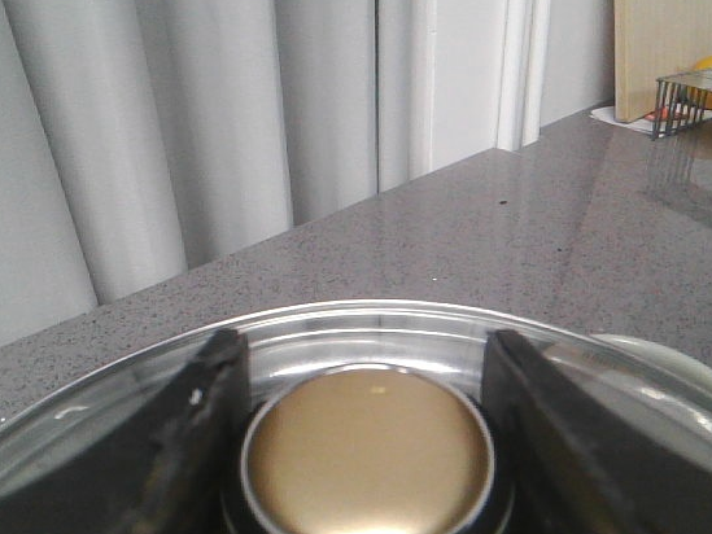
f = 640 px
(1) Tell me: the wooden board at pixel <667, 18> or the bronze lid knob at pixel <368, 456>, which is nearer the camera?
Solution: bronze lid knob
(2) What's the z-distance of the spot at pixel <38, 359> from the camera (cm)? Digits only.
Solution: 42.4
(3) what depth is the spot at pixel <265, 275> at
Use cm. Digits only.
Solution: 51.4
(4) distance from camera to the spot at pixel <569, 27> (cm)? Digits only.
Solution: 80.6
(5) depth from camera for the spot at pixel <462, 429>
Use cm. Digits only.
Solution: 9.4
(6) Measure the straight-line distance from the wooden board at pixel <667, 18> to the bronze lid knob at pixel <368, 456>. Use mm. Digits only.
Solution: 970
